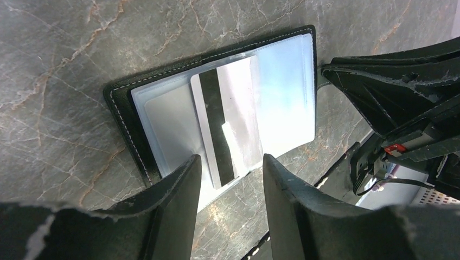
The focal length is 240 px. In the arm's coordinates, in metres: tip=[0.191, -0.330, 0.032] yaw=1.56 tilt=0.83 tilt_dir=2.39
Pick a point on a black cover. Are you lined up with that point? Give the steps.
Black cover: at (117, 90)
Spot straight below the gripper: (216, 152)
Error right in the image ≈ -0.057 m
Error up in the image ≈ 0.046 m
Image right, in the arm's axes = (cos(yaw), sin(yaw)) = (cos(1.56), sin(1.56)) = (0.011, 1.000)
Image up, in the arm's axes = (-sin(yaw), cos(yaw)) = (-1.000, 0.011)
Move = error right × image right + error up × image up = -0.057 × (0.011, 1.000) + 0.046 × (-1.000, 0.011) = (-0.047, -0.056) m
Goal = tip + move = (0.191, -0.330) + (-0.047, -0.056) = (0.144, -0.386) m
Length of the move = √((-0.047)² + (-0.056)²) = 0.073 m
Lined up (within 0.02 m)? 0.073 ≥ 0.02, so no
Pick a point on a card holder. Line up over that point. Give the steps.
Card holder: at (285, 51)
Spot straight below the gripper: (216, 152)
Error right in the image ≈ 0.061 m
Error up in the image ≈ 0.067 m
Image right, in the arm's axes = (cos(yaw), sin(yaw)) = (cos(1.56), sin(1.56)) = (0.011, 1.000)
Image up, in the arm's axes = (-sin(yaw), cos(yaw)) = (-1.000, 0.011)
Move = error right × image right + error up × image up = 0.061 × (0.011, 1.000) + 0.067 × (-1.000, 0.011) = (-0.066, 0.062) m
Goal = tip + move = (0.191, -0.330) + (-0.066, 0.062) = (0.125, -0.268) m
Length of the move = √((-0.066)² + 0.062²) = 0.091 m
Lined up before the move (within 0.02 m)? 0.091 ≥ 0.02, so no
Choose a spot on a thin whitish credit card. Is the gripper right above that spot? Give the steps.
Thin whitish credit card: at (222, 86)
Spot straight below the gripper: (216, 152)
Error right in the image ≈ 0.006 m
Error up in the image ≈ 0.044 m
Image right, in the arm's axes = (cos(yaw), sin(yaw)) = (cos(1.56), sin(1.56)) = (0.011, 1.000)
Image up, in the arm's axes = (-sin(yaw), cos(yaw)) = (-1.000, 0.011)
Move = error right × image right + error up × image up = 0.006 × (0.011, 1.000) + 0.044 × (-1.000, 0.011) = (-0.044, 0.006) m
Goal = tip + move = (0.191, -0.330) + (-0.044, 0.006) = (0.147, -0.324) m
Length of the move = √((-0.044)² + 0.006²) = 0.044 m
Lined up (within 0.02 m)? 0.044 ≥ 0.02, so no
